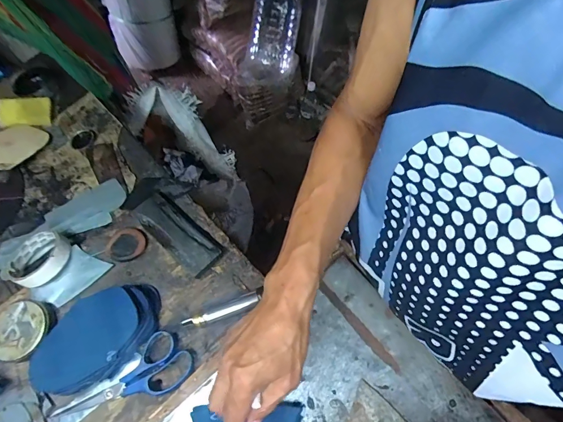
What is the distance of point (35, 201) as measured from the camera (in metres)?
0.63

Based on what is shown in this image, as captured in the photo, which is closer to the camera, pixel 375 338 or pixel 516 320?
pixel 516 320

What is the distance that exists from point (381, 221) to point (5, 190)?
0.63m

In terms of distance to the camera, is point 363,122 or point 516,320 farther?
point 363,122

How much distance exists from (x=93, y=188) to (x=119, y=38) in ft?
4.84

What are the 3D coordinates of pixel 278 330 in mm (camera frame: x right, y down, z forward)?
(-2, 110, 341)

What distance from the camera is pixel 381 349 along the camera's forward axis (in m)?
0.43

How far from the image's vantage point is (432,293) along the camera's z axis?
0.32 meters

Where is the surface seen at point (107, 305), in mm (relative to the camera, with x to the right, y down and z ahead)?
(-228, 123, 494)

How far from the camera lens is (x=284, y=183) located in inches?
69.42

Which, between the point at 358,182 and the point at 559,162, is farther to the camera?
the point at 358,182

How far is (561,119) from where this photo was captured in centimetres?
17.3

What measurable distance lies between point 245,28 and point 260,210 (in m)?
0.86

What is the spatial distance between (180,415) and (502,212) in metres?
0.41

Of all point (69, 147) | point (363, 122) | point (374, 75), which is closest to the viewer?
point (374, 75)

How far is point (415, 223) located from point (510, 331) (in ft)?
0.37

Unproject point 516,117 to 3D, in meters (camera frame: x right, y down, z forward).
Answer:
(0.128, -0.051, 0.190)

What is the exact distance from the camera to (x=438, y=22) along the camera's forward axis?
19.9 cm

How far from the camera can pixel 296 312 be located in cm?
34.4

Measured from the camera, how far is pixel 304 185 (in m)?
0.40

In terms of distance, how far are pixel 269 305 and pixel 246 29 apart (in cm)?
165.2

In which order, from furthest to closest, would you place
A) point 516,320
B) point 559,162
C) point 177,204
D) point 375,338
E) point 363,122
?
point 177,204 → point 375,338 → point 363,122 → point 516,320 → point 559,162

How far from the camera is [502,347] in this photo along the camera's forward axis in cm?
30.6
